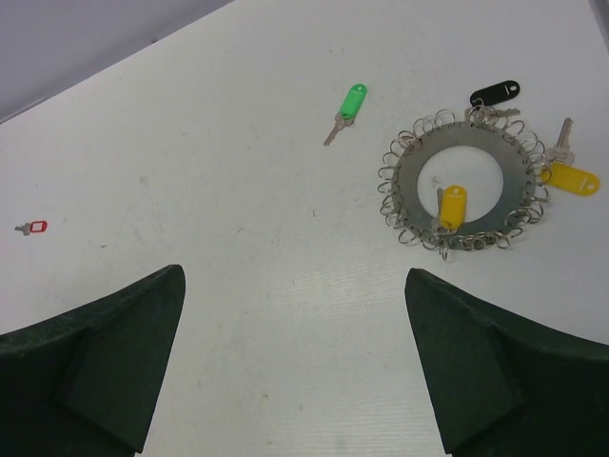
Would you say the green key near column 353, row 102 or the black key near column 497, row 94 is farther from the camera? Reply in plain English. Of the green key near column 353, row 102 and the black key near column 497, row 94, the one sitting further away is the green key.
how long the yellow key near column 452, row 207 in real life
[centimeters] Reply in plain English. End to end, the yellow key near column 452, row 207 spans about 4.8 cm.
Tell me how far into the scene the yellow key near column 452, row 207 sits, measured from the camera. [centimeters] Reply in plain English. The range from the camera to the yellow key near column 452, row 207 is 38.9 cm.
